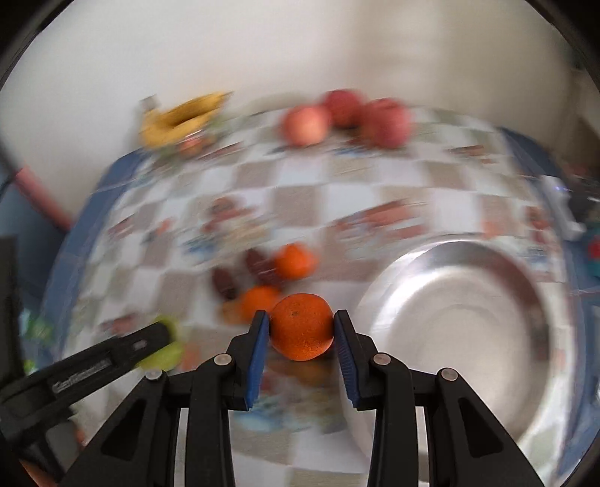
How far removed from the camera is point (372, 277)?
0.670 feet

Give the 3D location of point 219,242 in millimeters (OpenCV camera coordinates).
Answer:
(-92, -17, 256)

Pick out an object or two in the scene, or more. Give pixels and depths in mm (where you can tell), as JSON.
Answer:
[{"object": "pale wall", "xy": [262, 49]}, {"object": "orange", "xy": [302, 327], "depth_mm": 114}, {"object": "steel bowl", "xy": [468, 284], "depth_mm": 178}]

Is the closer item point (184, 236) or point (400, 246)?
point (400, 246)

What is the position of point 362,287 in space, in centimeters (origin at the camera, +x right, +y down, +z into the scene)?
(5.8, 2.7, 20.2)

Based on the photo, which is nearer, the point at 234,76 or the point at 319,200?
the point at 319,200

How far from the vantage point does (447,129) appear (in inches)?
11.44

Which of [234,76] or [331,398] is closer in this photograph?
[331,398]

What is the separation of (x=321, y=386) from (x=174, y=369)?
0.15m

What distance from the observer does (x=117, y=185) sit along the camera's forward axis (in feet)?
1.36

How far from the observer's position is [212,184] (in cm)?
30.7

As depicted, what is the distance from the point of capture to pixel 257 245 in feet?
0.80

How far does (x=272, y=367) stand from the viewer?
181 millimetres

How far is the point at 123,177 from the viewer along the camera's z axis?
1.398ft

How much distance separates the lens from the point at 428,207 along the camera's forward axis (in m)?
0.22

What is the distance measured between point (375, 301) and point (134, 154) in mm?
699

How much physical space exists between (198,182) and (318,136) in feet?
0.63

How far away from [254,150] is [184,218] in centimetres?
15.1
